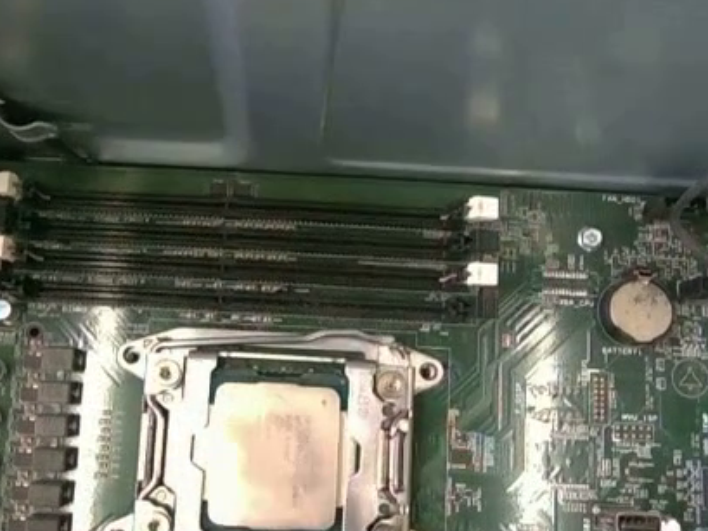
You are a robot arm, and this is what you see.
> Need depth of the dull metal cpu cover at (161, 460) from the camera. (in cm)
20.1cm
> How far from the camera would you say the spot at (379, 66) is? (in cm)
16.4cm
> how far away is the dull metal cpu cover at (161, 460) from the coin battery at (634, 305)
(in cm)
15.5cm
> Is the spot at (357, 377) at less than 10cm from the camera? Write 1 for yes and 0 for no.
0
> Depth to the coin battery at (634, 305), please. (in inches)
8.9in
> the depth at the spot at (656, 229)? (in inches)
9.3in
